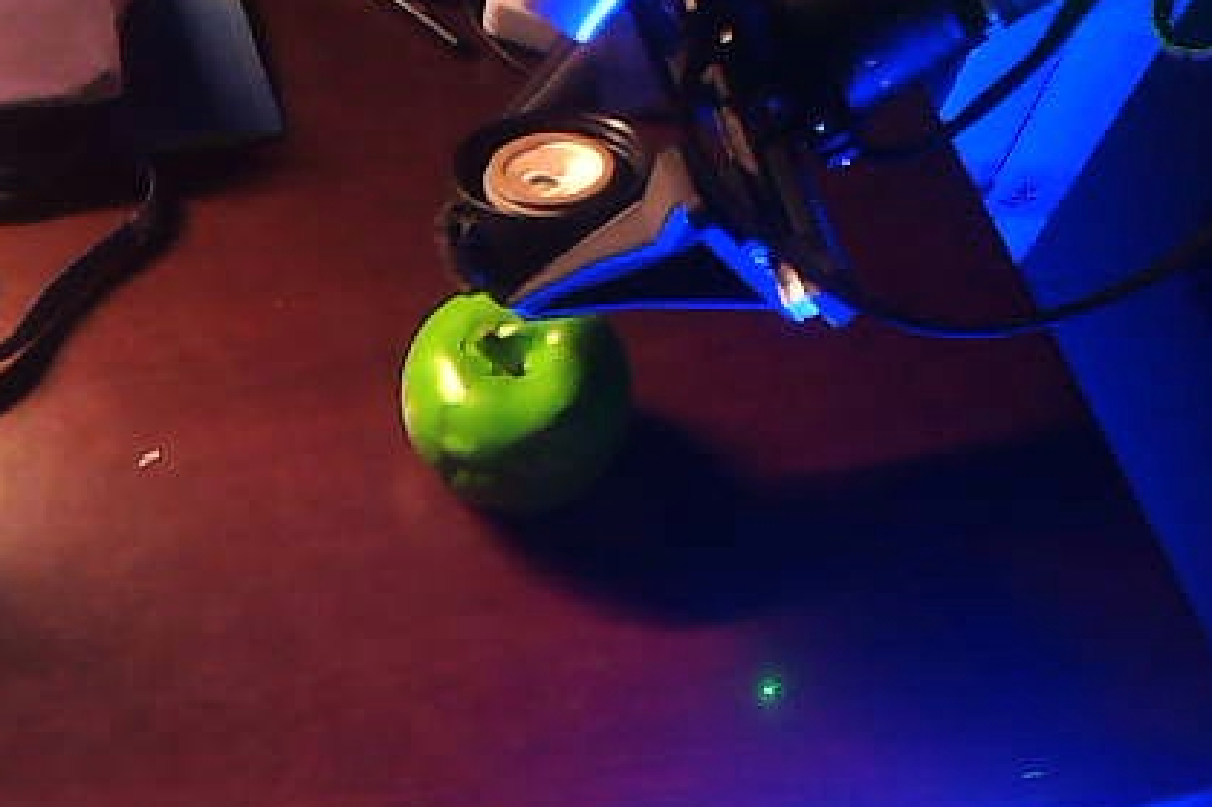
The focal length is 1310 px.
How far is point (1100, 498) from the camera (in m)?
0.537
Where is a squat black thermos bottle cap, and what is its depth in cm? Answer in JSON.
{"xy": [545, 172], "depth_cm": 39.6}
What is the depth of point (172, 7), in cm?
59.3
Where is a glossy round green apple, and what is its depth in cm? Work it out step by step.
Location: (516, 397)
Opposite edges: (400, 385), (624, 431)
Apparent size = sqrt((624 - 400)**2 + (431 - 385)**2) = 229 px
Physical size ~ 7.9 cm
Depth = focal length * physical size / apparent size = 1310 * 7.9 / 229 = 45.2 cm
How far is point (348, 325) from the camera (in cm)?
52.7
